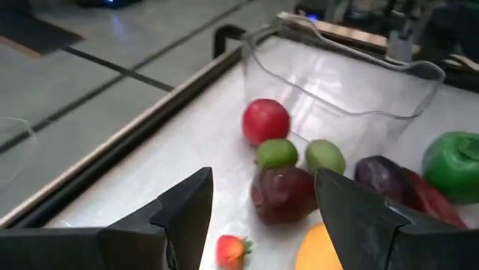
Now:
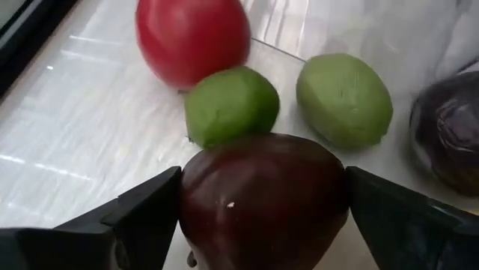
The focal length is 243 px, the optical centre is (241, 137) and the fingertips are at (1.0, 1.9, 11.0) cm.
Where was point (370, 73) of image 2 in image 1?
[336, 149]
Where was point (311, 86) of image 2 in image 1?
[311, 150]
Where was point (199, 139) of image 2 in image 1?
[260, 163]
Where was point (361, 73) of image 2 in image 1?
[332, 148]
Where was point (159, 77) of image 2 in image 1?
[246, 136]
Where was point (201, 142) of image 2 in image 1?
[262, 164]
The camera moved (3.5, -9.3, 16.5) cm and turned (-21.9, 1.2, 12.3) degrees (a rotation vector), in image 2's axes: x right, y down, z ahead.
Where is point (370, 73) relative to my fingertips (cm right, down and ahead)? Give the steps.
Match in image 1: (336, 149)
Lens distortion: small
With the camera's turn undone = (336, 149) rotated by (21.9, -1.2, -12.3) degrees = (327, 32)
Shift in x = 327 - 370 = -43 px
Pixels from centre = 327 - 241 = 86 px
Depth = (focal length * move right - pixels from centre * move ahead) / shift = (243 * 3.5 - 86 * 16.5) / (-43) = (850.5 - 1419) / (-43) = -568.5 / (-43) = 13.2 cm
Right of the camera = (x - centre x) * depth / focal length = (370 - 241) * 13.2 / 243 = 7.0 cm
Down from the camera = (y - centre y) * depth / focal length = (73 - 137) * 13.2 / 243 = -3.5 cm
From the fingertips = (right, down, depth) - fingertips = (7.0, -3.5, 13.2) - (1.0, 1.9, 11.0) = (6.0, -5.4, 2.2) cm
If I closed now, would that point be between the fingertips? no
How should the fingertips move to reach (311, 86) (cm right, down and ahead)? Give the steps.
Match in image 1: (311, 150)
Lens distortion: small
With the camera's turn undone = (311, 150) rotated by (21.9, -1.2, -12.3) degrees = (301, 39)
Shift in y = 39 - 86 = -47 px
Pixels from centre = 39 - 137 = -98 px
Depth = (focal length * move down - pixels from centre * move ahead) / shift = (243 * (-9.3) - (-98) * 16.5) / (-47) = (-2259.9 - (-1617)) / (-47) = -642.9 / (-47) = 13.7 cm
Right of the camera = (x - centre x) * depth / focal length = (311 - 241) * 13.7 / 243 = 3.9 cm
Down from the camera = (y - centre y) * depth / focal length = (86 - 137) * 13.7 / 243 = -2.9 cm
From the fingertips = (right, down, depth) - fingertips = (3.9, -2.9, 13.7) - (1.0, 1.9, 11.0) = (2.9, -4.8, 2.7) cm
If I closed now, would that point be between the fingertips? no
